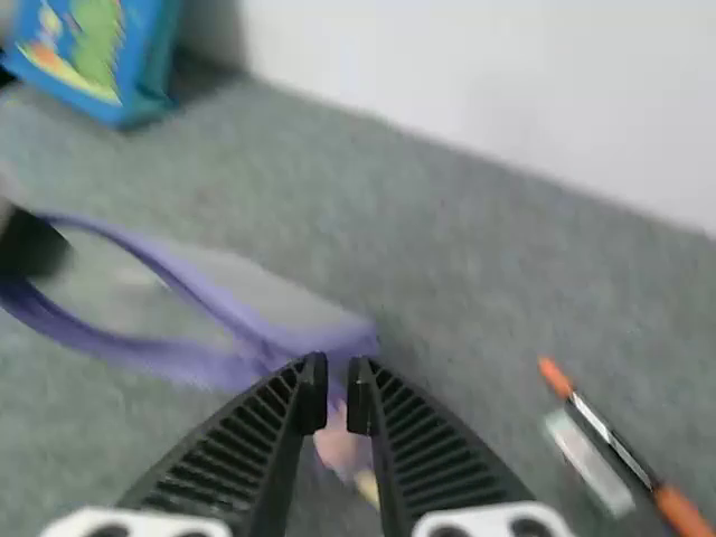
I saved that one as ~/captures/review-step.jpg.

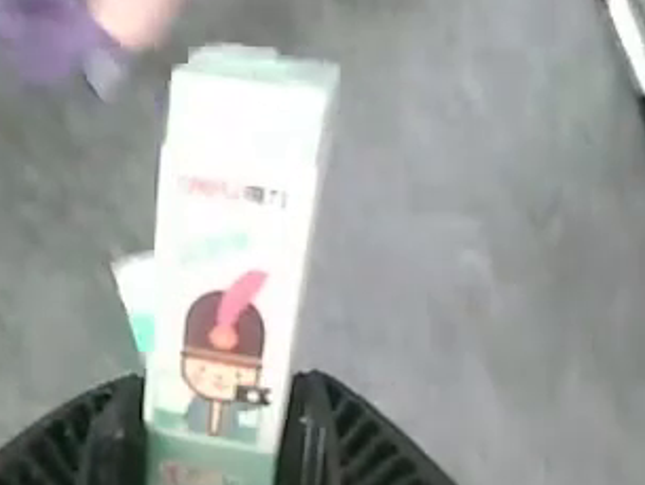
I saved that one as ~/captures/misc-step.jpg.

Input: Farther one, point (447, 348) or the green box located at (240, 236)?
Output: point (447, 348)
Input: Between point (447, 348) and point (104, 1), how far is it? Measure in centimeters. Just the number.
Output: 15.0
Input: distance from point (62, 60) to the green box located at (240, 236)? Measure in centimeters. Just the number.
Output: 20.1
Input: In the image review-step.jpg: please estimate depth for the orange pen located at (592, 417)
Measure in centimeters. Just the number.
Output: 32.0
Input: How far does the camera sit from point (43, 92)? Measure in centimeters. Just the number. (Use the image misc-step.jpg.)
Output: 28.5
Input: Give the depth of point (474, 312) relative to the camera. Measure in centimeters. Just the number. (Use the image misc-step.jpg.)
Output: 30.1
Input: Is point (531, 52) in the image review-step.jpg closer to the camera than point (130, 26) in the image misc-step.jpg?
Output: No
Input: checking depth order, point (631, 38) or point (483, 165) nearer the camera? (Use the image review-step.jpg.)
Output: point (631, 38)
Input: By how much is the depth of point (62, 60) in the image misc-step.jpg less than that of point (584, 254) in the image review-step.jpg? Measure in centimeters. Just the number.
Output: 13.0
